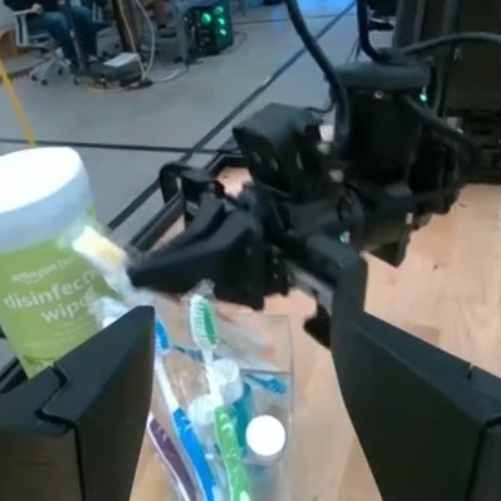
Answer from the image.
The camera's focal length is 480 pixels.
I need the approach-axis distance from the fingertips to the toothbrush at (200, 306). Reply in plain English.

Approximately 14.6 cm.

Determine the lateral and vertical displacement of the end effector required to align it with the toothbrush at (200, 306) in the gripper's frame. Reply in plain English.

The gripper should go 0.8 cm left and 7.4 cm down.

